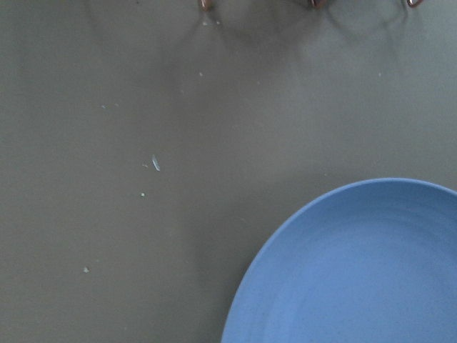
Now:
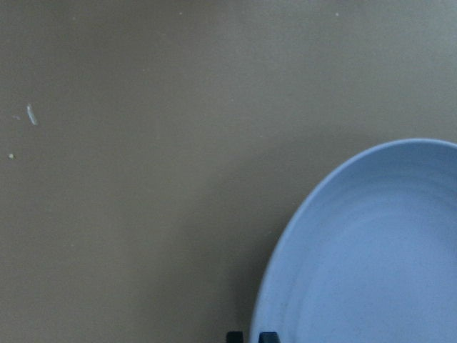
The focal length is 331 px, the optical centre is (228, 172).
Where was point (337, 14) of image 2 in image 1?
[380, 74]
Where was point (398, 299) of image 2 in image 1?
out of view
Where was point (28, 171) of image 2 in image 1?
[153, 205]
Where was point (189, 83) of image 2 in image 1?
[267, 135]
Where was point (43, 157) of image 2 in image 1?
[164, 195]
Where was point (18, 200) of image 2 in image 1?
[147, 227]
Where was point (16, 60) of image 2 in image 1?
[144, 124]
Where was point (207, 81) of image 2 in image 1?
[280, 133]
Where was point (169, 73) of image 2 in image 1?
[251, 128]
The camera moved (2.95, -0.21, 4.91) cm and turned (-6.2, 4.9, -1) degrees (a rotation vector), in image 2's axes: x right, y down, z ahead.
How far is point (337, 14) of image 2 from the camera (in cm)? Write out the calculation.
In image 1: (380, 74)
Lens distortion: small
Without the rotation = (380, 74) rotated by (6.2, -4.9, 1) degrees = (354, 40)
Shift in y = 40 - 14 = 26 px
Pixels from centre = 40 - 172 = -132 px
Depth = (focal length × move down - pixels from centre × move ahead) / shift = (331 × (-0.21) - (-132) × 4.91) / 26 = (-69.51 - (-648.12)) / 26 = 578.61 / 26 = 22.3 cm
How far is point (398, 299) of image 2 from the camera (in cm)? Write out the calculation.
In image 1: out of view, so can't triangulate
Depth by eye ≈ 19.0 cm
